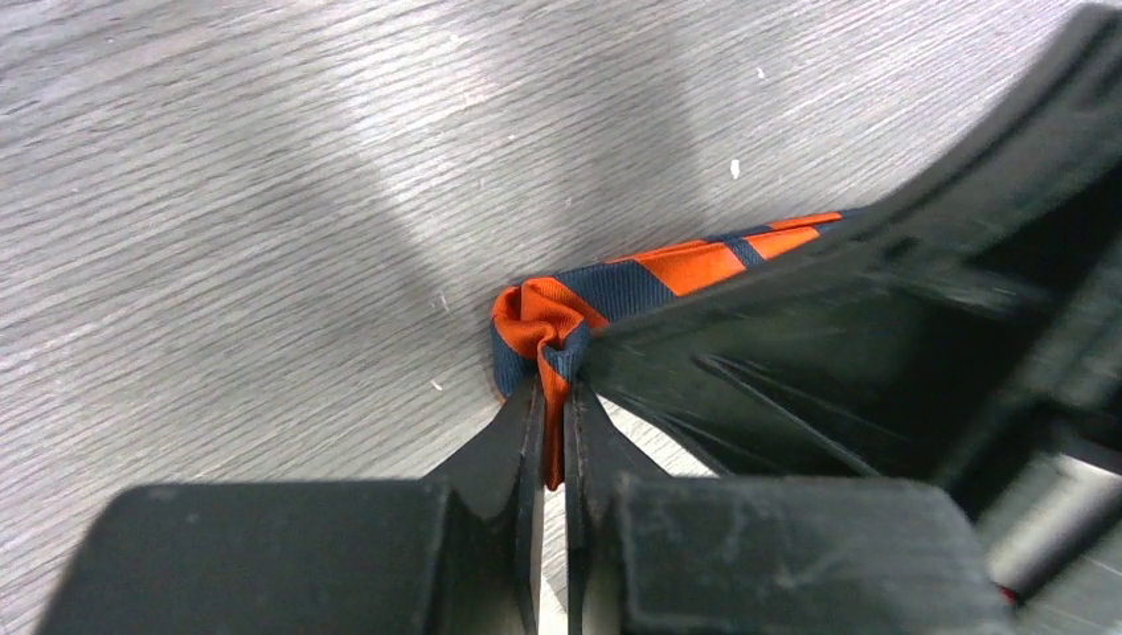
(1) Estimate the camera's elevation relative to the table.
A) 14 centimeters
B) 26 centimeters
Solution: A)
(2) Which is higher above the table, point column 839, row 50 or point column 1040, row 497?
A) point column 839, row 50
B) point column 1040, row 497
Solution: B)
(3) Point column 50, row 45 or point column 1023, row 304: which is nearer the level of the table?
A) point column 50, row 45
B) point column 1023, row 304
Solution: A)
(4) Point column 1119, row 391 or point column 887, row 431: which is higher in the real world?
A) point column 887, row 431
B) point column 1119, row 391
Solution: B)
